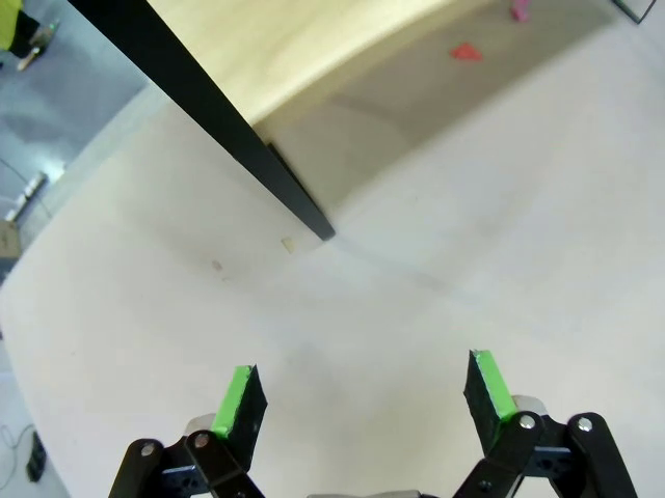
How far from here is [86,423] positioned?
0.285 m

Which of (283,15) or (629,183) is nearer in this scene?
(283,15)

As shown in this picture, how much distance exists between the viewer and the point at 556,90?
0.256 meters

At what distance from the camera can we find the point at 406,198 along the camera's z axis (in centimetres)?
26.6

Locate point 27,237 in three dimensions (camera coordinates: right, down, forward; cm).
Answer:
(-161.7, -9.7, 148.5)

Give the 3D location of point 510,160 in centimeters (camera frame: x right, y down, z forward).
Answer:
(12.9, -7.1, 25.6)

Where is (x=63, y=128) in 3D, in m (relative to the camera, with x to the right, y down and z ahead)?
(-1.461, -0.680, 1.549)

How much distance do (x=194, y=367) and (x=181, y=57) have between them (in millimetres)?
254

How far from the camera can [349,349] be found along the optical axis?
0.844ft

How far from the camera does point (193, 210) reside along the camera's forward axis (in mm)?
293

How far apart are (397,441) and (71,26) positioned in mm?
2874

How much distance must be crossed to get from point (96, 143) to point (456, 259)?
1827 millimetres

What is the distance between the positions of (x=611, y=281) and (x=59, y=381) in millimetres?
507

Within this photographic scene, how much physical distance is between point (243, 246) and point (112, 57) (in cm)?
199.8

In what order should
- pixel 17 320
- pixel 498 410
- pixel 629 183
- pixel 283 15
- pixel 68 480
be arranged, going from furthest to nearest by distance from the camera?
pixel 17 320, pixel 68 480, pixel 629 183, pixel 283 15, pixel 498 410

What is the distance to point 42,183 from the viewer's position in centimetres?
152.4

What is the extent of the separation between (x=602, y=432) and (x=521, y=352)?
174mm

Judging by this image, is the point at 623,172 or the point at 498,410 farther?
the point at 623,172

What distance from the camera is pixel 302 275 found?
27.0 cm

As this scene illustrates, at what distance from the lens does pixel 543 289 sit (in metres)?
0.240

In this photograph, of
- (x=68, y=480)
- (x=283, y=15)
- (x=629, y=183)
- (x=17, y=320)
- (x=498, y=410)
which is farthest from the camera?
(x=17, y=320)

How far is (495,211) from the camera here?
0.832ft

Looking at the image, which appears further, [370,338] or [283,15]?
[370,338]
